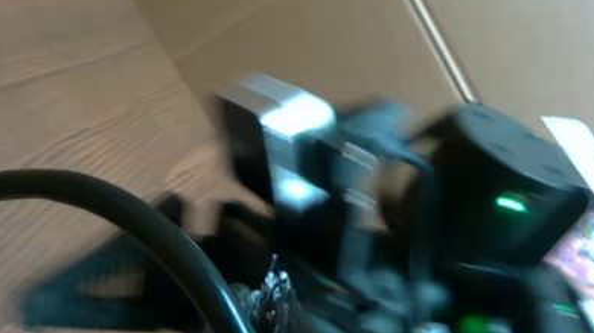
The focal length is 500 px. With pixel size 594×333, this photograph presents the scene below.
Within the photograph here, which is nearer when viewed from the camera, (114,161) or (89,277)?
(89,277)

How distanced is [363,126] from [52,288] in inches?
5.30

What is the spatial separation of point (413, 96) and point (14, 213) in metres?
0.657

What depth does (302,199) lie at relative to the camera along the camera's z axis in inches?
7.31

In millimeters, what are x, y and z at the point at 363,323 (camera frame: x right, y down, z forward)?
(22, 53, 174)

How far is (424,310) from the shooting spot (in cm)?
24.2

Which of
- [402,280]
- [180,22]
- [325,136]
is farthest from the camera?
[180,22]

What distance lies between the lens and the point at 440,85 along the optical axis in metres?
0.873

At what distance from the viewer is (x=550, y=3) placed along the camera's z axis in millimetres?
799

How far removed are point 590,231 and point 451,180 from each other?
853mm

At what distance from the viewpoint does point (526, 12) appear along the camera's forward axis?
31.85 inches

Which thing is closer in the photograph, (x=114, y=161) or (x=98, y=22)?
(x=114, y=161)

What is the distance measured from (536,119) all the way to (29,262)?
0.798 meters

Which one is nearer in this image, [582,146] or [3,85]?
[3,85]

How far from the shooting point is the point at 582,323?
27.0cm

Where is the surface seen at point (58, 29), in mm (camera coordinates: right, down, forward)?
(-337, -194, 667)

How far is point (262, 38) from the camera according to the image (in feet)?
2.924

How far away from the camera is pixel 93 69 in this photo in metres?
0.700

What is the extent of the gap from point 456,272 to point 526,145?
6.8 cm

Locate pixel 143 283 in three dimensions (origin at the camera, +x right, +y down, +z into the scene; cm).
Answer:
(-6.5, 5.0, 21.0)

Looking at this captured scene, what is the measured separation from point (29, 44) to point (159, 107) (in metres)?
0.245

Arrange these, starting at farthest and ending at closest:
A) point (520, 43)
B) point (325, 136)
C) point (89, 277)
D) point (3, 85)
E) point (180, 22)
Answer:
point (180, 22) > point (520, 43) > point (3, 85) > point (89, 277) > point (325, 136)

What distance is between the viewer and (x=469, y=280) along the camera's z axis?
24.8cm
